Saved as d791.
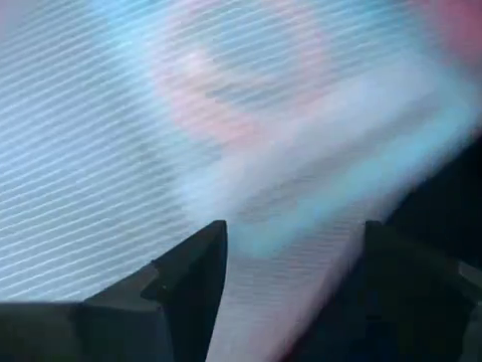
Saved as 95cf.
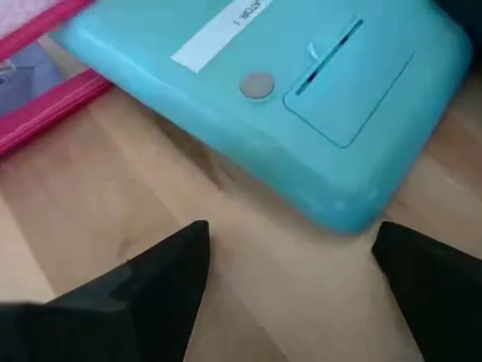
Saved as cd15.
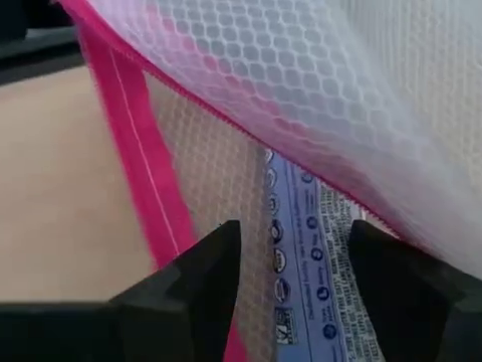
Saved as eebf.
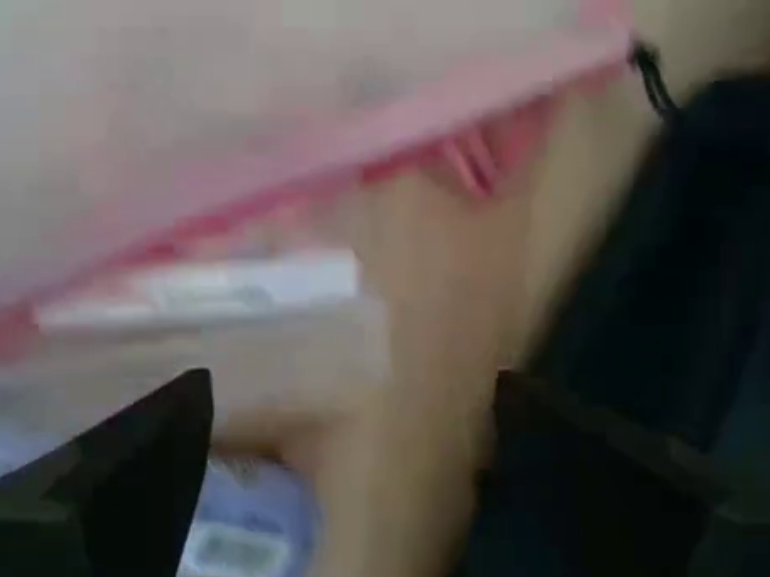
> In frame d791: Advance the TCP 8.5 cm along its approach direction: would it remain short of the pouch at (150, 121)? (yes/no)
no
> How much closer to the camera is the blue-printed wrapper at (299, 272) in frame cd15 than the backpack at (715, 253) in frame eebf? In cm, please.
6.6 cm
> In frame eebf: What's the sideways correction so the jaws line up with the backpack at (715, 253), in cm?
right by 12.1 cm
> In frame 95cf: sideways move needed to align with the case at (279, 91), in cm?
left by 0.6 cm
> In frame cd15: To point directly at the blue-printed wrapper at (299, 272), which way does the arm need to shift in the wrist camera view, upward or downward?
down
